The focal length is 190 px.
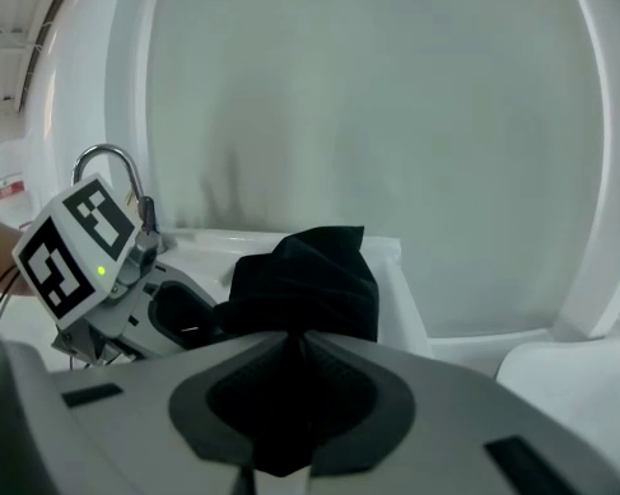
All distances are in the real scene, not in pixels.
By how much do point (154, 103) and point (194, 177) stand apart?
318mm

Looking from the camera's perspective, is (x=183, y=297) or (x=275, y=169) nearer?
(x=183, y=297)

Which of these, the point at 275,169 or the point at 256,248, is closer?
the point at 256,248

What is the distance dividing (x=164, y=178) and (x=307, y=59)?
0.56 meters

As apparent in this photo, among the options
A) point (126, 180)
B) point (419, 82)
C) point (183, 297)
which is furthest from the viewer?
point (126, 180)

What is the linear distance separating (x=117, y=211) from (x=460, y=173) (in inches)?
23.91

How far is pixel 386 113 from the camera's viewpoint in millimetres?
361

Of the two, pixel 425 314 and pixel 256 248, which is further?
pixel 425 314

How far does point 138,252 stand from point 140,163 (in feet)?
2.01

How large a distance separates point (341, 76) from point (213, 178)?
0.42 metres

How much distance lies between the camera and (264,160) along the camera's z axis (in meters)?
0.45

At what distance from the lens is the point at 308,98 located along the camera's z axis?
372mm

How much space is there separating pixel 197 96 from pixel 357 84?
43.1 centimetres

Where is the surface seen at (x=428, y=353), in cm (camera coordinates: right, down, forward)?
(11.9, 10.6, 16.7)

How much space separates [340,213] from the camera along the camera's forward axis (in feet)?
1.54

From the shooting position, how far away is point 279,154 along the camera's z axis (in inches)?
17.14

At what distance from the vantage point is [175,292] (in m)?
0.17

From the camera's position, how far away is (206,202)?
1.698 ft

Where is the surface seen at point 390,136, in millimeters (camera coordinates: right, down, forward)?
(184, -245, 380)

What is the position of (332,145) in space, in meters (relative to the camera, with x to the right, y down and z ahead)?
(0.056, -0.233, 0.409)

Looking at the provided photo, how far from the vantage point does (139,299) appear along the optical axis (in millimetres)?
130

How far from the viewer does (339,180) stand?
0.44 metres

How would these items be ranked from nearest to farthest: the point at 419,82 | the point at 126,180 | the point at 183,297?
the point at 183,297, the point at 419,82, the point at 126,180
